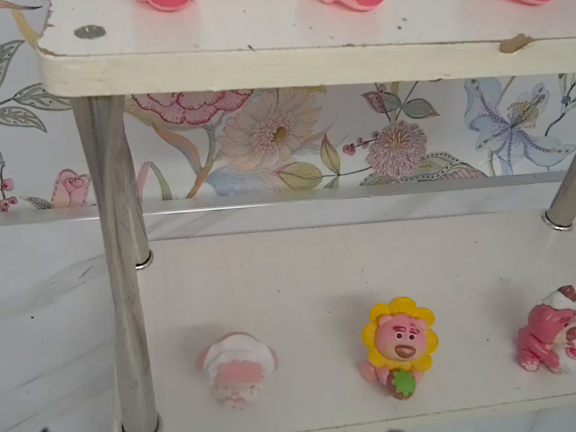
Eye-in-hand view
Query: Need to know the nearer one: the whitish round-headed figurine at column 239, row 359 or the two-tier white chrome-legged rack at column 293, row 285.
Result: the whitish round-headed figurine
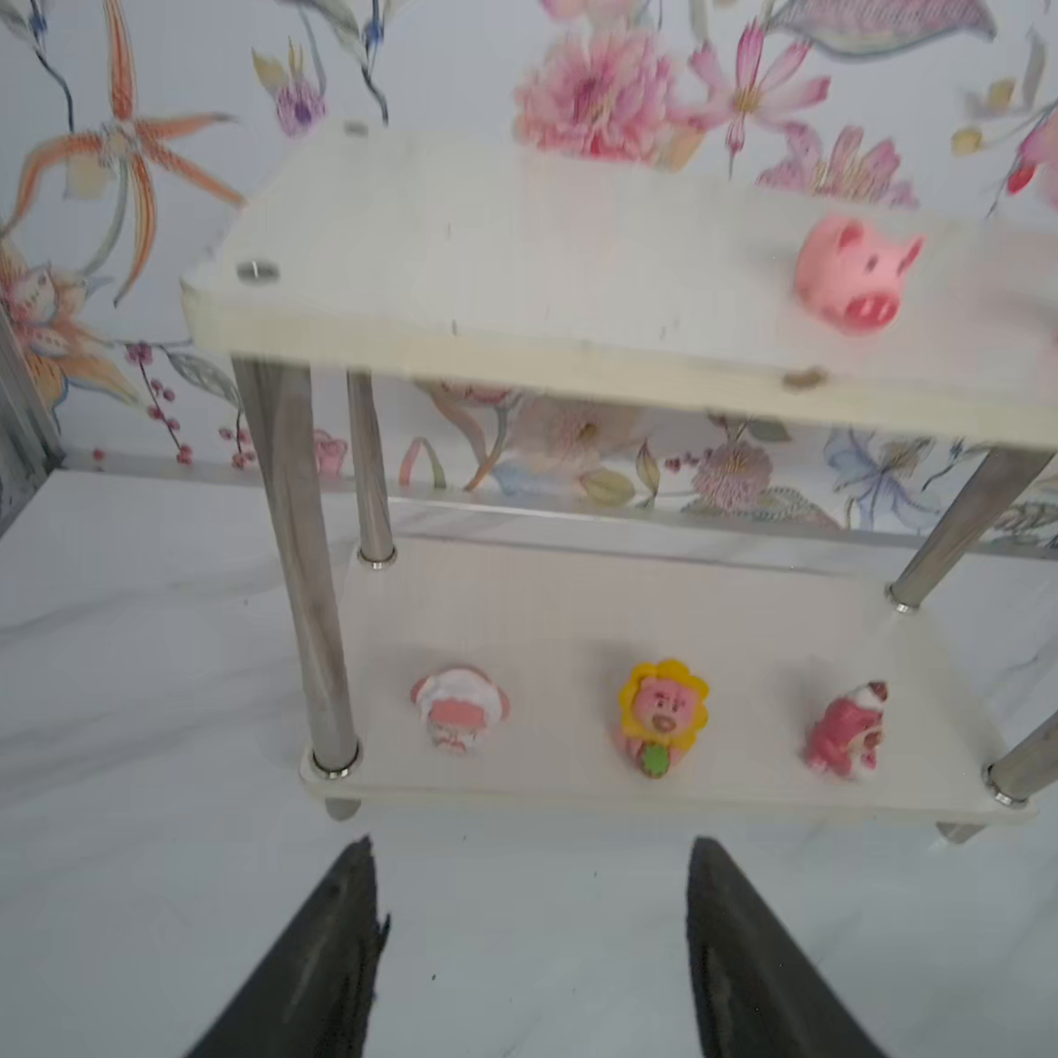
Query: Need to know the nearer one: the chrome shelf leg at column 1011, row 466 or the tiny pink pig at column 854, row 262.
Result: the tiny pink pig
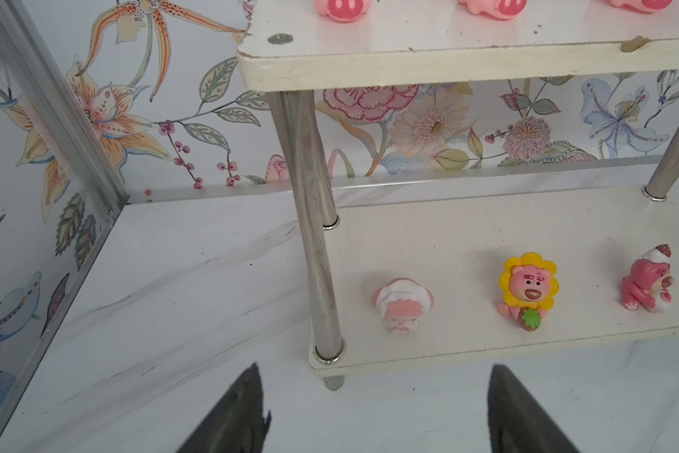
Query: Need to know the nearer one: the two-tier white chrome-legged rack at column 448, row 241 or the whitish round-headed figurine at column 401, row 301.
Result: the whitish round-headed figurine
